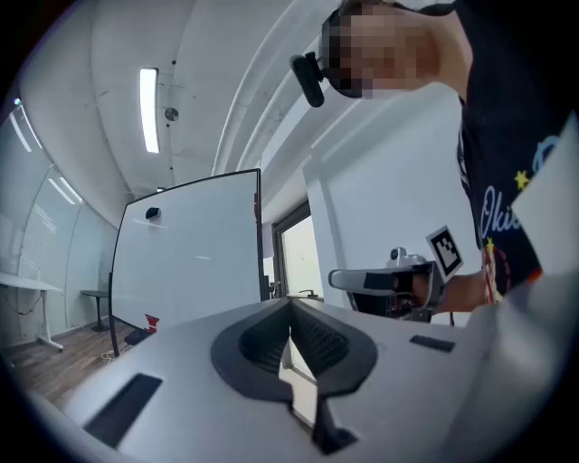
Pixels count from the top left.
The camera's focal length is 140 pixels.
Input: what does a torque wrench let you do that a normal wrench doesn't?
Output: it lets you tighten a bolt to a specific torque so it's not too loose or too tight.
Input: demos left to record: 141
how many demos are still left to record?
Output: there are 141 demos left to record.
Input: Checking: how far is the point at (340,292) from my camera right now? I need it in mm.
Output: 531
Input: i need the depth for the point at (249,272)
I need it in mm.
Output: 551
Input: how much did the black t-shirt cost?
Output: can't tell from the photo
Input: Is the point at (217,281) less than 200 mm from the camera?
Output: no
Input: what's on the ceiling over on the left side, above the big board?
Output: there's a long, bright light fixture on the ceiling there.
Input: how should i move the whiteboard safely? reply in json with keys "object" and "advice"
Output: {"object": "whiteboard", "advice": "hold it by the frame, move it slowly and keep it upright so it doesn't tip"}
